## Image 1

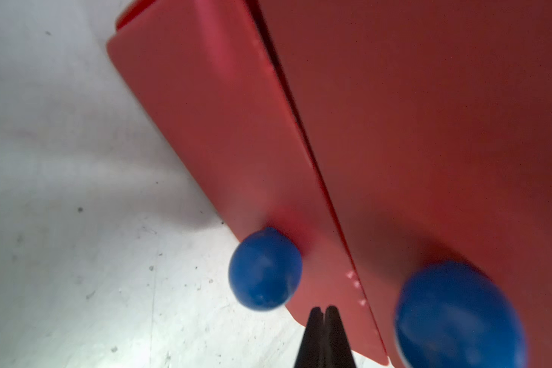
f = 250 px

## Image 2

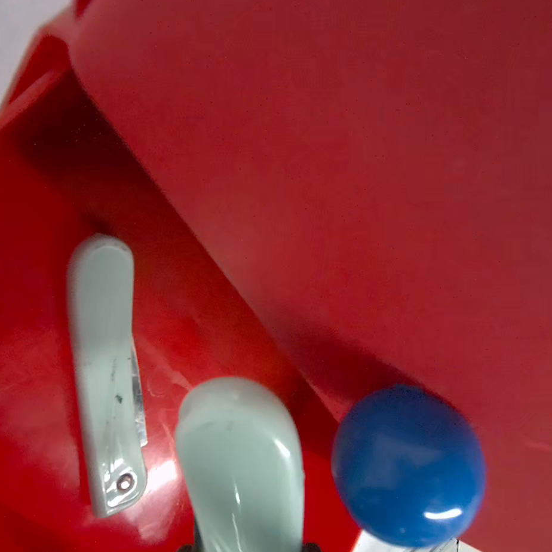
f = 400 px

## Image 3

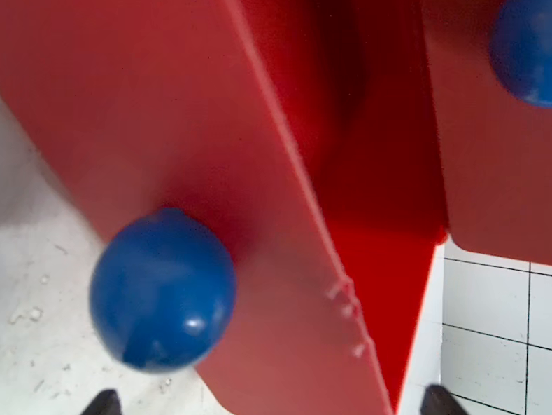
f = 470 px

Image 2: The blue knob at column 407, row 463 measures 3 cm across.
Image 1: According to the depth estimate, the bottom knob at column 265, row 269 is 10 cm from the camera.
